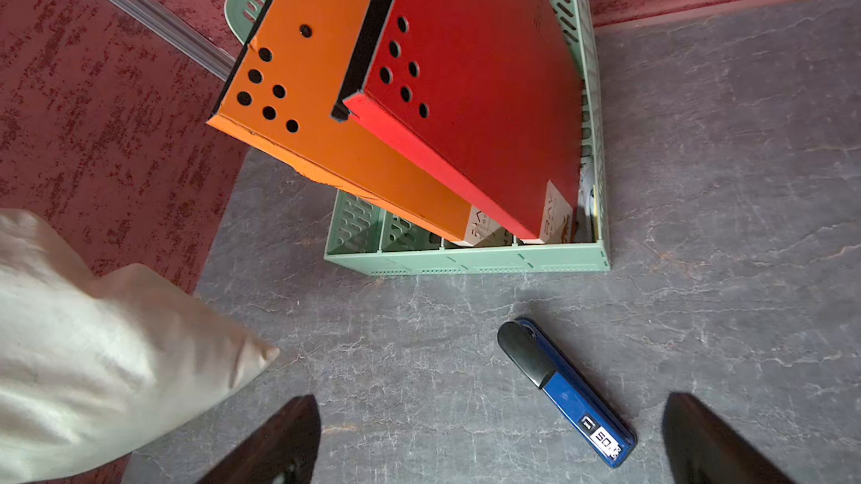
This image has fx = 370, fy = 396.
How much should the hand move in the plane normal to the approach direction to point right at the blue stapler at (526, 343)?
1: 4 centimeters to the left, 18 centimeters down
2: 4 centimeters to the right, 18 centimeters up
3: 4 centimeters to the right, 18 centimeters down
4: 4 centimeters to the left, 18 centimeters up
3

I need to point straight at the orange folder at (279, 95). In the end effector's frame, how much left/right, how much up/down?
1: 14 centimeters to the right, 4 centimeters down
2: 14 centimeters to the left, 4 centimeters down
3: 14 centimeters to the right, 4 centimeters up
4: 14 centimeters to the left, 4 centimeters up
4

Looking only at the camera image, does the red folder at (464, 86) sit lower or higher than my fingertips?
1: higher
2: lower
1

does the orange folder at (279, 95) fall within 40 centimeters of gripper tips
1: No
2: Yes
2

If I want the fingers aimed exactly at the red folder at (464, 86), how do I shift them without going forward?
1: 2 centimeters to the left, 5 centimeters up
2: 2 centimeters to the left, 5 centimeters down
1

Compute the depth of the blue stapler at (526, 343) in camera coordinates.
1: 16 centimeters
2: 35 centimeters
2

